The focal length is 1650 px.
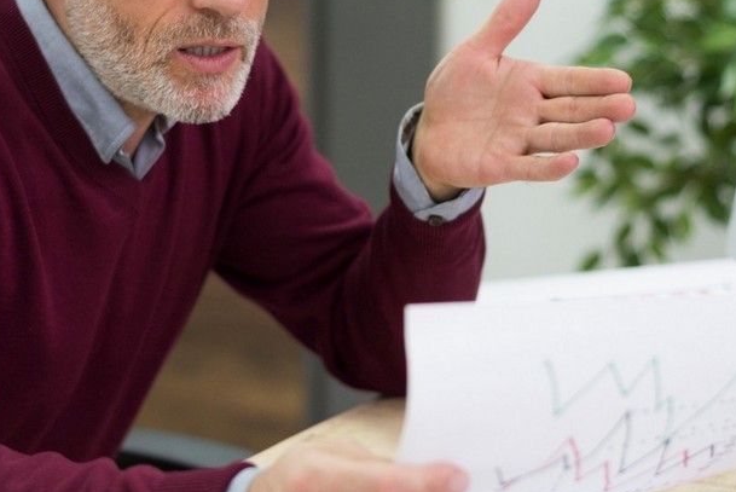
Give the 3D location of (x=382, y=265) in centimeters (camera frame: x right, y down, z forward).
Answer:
(1, 2, 147)

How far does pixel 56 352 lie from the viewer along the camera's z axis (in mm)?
1393

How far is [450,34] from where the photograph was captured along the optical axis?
9.91 feet

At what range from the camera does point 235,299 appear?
2.88 metres

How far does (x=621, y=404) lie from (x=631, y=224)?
159 cm

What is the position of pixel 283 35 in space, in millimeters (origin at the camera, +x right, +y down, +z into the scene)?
(-141, -349, 2732)

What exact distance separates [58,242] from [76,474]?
1.41 feet

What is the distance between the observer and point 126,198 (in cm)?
143

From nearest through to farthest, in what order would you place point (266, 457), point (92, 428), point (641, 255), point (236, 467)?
point (236, 467)
point (266, 457)
point (92, 428)
point (641, 255)

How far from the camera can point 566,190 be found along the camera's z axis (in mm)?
2897

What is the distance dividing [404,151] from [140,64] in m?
0.24

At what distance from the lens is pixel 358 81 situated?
2.85m

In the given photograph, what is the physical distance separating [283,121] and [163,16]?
1.03ft

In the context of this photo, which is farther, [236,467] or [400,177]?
[400,177]

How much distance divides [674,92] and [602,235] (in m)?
0.67

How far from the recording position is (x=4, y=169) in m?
1.31

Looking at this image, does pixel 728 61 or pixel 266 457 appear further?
pixel 728 61

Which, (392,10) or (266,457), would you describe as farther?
(392,10)

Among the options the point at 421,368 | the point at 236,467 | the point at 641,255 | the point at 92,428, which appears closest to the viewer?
the point at 421,368

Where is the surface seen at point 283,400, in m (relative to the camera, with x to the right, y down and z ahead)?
(-0.15, 0.27, 2.89)

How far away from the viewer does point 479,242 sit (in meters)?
1.46

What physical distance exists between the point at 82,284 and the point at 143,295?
0.35ft

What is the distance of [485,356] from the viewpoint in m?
0.81
